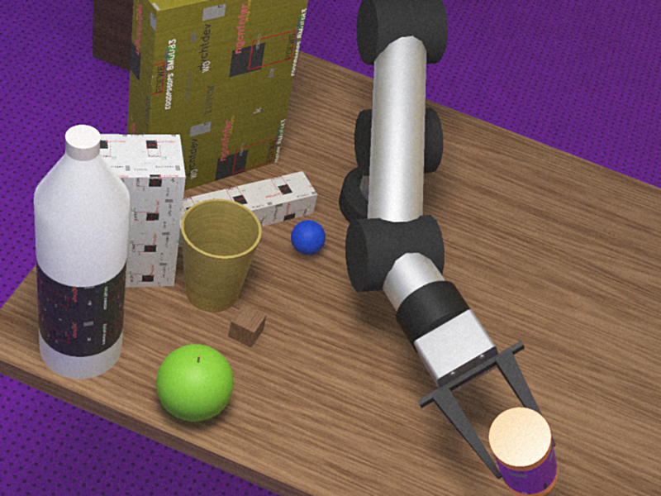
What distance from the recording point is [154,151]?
3.754ft

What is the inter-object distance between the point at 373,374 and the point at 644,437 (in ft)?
1.044

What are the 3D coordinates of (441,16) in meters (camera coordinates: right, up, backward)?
(0.130, 0.270, -1.257)

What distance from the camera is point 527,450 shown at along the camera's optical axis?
96.4cm

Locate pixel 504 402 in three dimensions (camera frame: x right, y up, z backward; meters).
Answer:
(0.199, -0.176, -1.232)

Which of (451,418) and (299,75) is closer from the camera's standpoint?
(451,418)

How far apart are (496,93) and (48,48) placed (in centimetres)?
114.4

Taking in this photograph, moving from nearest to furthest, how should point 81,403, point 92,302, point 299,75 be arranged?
1. point 92,302
2. point 81,403
3. point 299,75

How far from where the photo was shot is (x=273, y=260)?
1.314m

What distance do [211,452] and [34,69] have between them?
1686 millimetres

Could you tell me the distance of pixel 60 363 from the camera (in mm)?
1136

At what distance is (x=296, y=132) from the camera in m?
1.477

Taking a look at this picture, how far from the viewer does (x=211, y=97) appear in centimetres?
126.8

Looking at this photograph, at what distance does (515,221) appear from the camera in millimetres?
1436

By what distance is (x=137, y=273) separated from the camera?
123.0cm

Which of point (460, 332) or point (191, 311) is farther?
point (191, 311)

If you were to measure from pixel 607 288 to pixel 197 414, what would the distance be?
57.8 centimetres
